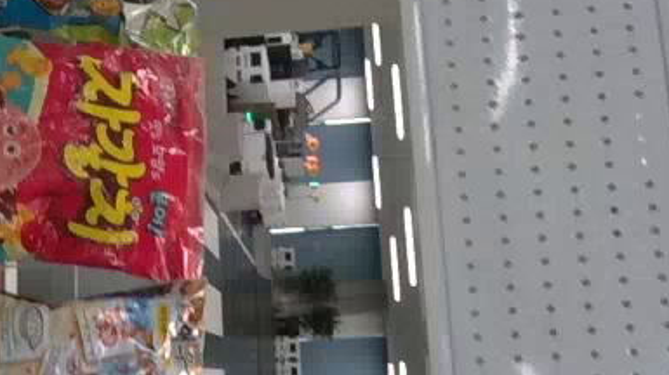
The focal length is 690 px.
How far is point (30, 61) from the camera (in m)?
0.43
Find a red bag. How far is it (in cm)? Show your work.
Pixel: (75, 167)
Endpoints: (26, 258), (28, 42)
Size in pixels = √((28 − 26)² + (258 − 42)²) = 216 px
Physical size ≈ 13.8 cm
Depth = focal length × physical size ÷ size in pixels = 690 × 13.8 ÷ 216 = 44.1 cm
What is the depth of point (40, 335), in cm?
40.4
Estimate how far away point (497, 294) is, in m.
0.46
